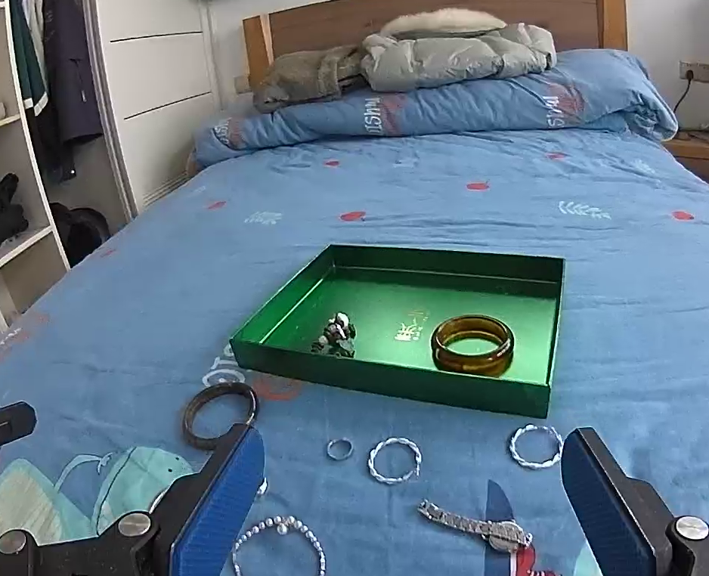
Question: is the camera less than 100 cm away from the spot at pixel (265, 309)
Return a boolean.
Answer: True

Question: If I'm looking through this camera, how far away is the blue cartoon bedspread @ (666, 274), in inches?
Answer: Close to 19.0 in.

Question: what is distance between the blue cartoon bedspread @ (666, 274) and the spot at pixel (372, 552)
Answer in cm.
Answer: Roughly 47.3 cm.

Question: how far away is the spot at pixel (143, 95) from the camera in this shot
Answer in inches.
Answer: Depth: 60.3 in.

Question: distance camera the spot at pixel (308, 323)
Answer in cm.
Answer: Looks like 50.9 cm.

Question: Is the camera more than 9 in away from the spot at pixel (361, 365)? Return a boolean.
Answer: True

